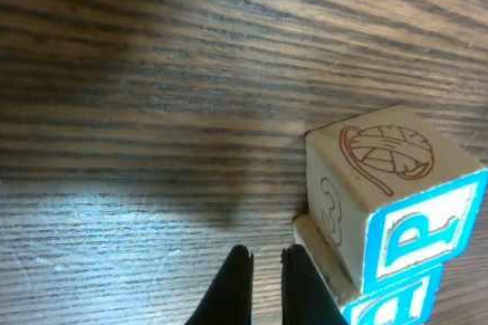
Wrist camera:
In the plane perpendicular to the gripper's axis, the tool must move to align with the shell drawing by twenty-nine millimetres to the right and thirty-three millimetres up.
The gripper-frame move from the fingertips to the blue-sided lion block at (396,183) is twenty-nine millimetres to the right, thirty millimetres up and eight millimetres back.
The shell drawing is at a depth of eighty-four millimetres.
